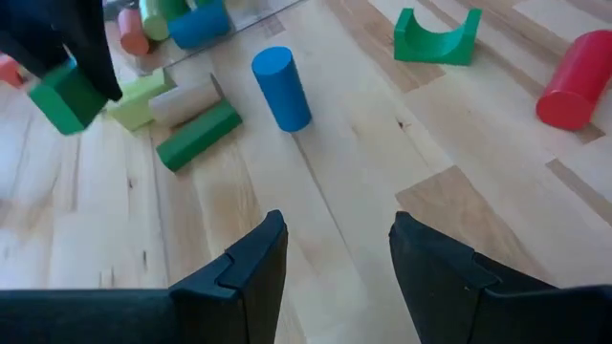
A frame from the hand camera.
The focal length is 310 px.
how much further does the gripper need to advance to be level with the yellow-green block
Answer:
about 7.8 inches
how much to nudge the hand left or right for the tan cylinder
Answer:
left 4.8 inches
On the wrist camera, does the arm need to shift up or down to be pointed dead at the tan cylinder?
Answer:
up
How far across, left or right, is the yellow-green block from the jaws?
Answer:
left 6.6 inches
